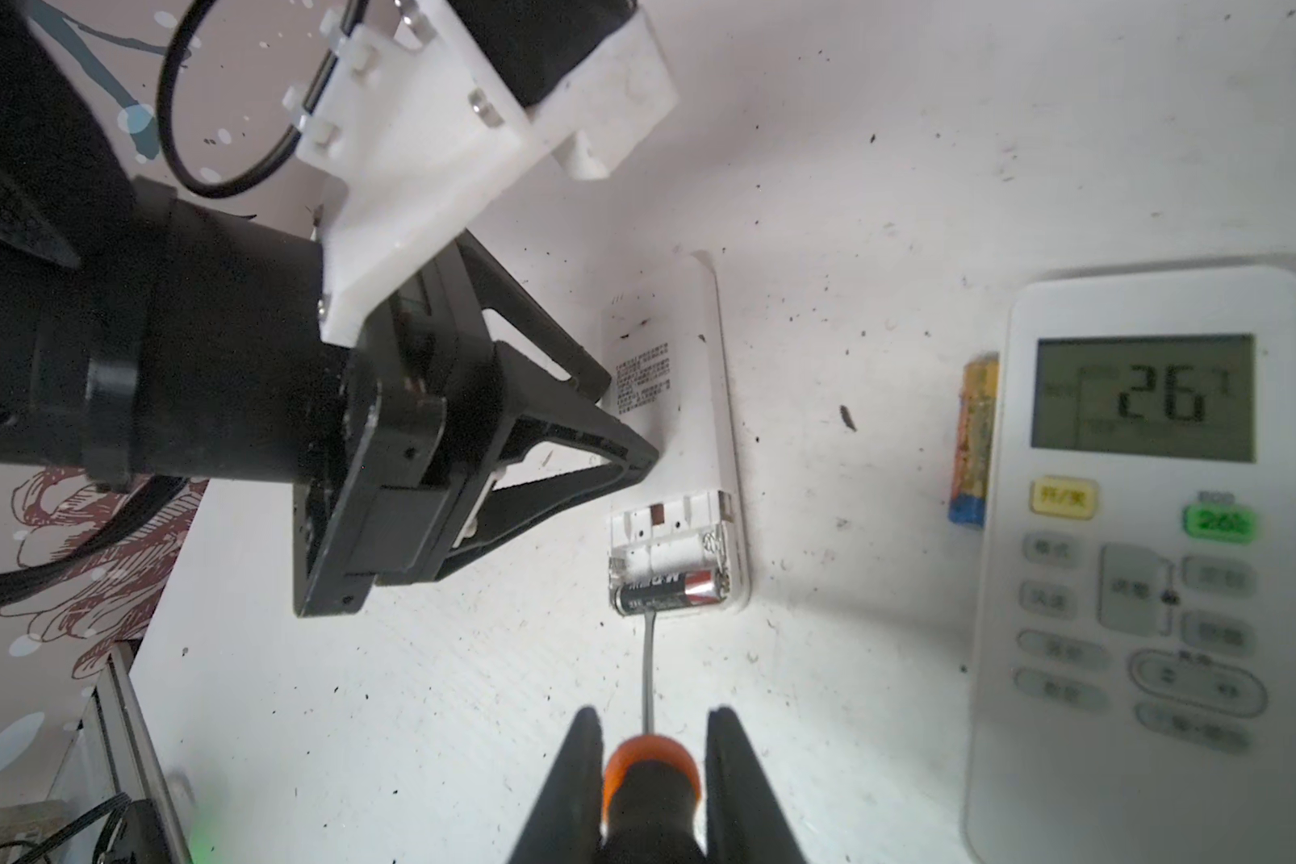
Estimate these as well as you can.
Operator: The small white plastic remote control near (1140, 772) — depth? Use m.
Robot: 0.107 m
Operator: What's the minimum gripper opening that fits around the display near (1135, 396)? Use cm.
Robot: 2.6 cm
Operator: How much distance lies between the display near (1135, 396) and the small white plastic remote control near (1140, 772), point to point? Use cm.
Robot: 7.3 cm
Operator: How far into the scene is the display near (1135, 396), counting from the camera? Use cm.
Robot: 12.4 cm
